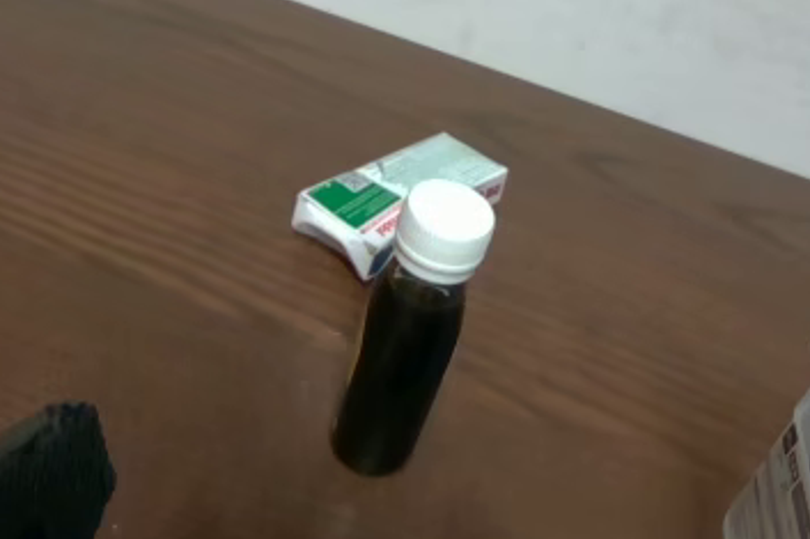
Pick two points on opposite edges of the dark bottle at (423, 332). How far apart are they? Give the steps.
Real size ≈ 3.1 cm
Endpoints: (367, 314), (454, 343)
Size in the image = √((454 - 367)² + (343 - 314)²) = 92 px
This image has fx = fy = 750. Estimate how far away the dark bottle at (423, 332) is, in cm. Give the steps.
Distance from the camera = focal length × real size / size in the image = 750 × 3.1 / 92 = 25.3 cm
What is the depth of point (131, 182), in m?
0.38
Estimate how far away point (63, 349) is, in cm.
28.4
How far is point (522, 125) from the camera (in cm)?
55.3
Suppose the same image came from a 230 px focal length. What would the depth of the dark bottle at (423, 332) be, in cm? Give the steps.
Distance from the camera = focal length × real size / size in the image = 230 × 3.1 / 92 = 7.8 cm
